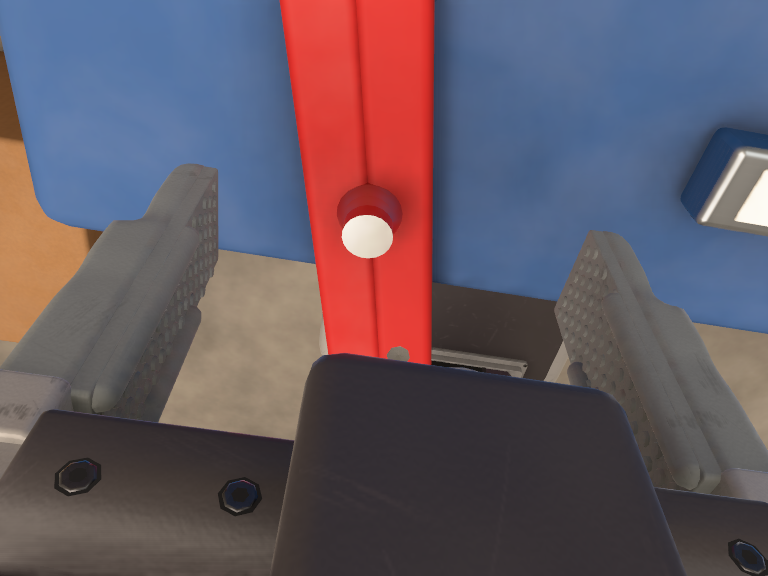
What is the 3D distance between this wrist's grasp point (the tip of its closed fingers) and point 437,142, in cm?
5.1

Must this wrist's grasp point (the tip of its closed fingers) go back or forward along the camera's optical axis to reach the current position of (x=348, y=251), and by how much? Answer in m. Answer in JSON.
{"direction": "forward", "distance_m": 0.047}

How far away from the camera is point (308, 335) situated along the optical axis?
4.131ft

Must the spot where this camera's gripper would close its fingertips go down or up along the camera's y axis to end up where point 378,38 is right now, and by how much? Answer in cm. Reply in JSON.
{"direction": "up", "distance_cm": 5.7}

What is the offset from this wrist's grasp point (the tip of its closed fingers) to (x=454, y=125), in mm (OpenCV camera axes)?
(19, -40, 31)

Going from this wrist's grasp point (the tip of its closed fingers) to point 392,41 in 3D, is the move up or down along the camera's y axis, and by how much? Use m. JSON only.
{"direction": "up", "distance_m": 0.056}

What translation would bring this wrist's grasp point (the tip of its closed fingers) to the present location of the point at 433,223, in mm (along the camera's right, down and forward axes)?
(14, -11, 53)

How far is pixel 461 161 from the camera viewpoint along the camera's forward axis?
19.6 cm

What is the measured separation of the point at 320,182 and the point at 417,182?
1.22 inches

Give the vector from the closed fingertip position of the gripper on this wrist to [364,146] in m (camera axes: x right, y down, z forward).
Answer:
(-0.010, -0.032, 0.025)

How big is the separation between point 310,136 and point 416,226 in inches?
1.80

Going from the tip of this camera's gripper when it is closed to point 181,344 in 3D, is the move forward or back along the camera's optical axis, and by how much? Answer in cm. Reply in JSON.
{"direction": "back", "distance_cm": 3.0}

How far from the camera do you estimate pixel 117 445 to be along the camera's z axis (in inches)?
2.72

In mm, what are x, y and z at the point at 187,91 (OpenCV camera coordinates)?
(-61, -61, 185)

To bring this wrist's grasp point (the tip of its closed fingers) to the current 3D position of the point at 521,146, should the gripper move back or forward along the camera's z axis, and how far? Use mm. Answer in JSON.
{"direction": "forward", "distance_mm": 35}

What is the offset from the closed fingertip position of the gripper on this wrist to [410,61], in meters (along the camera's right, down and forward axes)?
(0.004, -0.052, 0.008)

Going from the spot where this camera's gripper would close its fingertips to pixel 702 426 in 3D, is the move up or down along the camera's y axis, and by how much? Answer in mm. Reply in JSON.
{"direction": "down", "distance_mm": 36}

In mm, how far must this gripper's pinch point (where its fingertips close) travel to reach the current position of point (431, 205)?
42

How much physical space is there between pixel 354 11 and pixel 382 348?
0.123 meters

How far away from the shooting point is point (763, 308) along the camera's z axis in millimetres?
230
